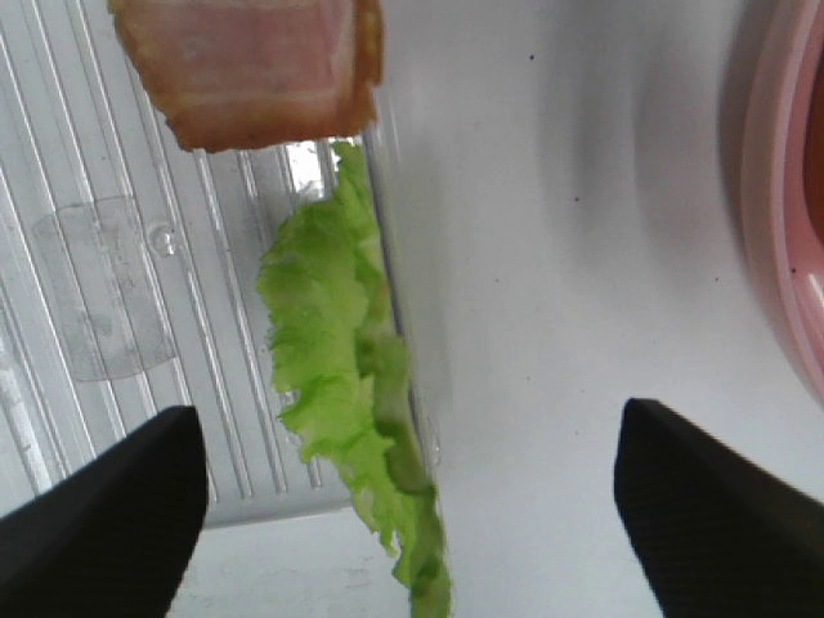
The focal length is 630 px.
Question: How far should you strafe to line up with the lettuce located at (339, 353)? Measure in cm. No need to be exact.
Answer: left by 2cm

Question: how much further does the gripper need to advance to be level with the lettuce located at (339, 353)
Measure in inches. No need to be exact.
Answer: 2in

